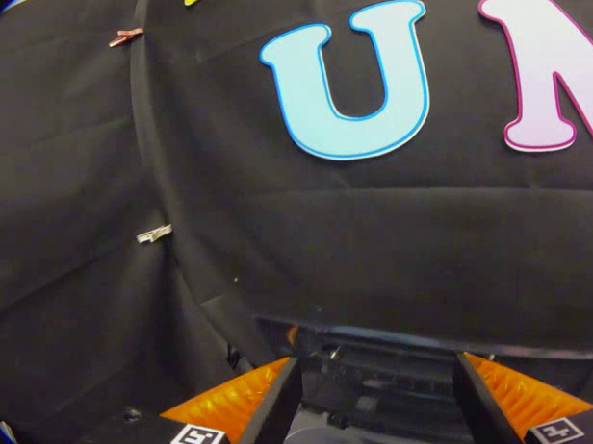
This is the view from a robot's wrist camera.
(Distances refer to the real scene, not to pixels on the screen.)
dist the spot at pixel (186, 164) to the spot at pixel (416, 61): 63.5 cm.
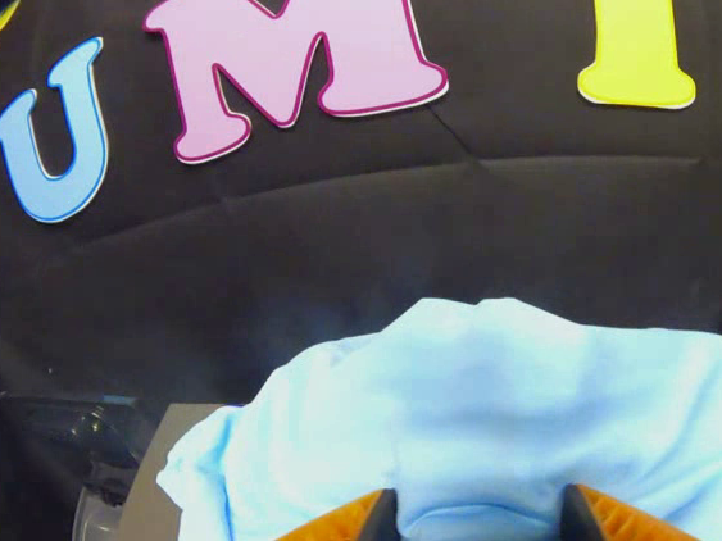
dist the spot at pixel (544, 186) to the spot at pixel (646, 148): 13.9 cm.
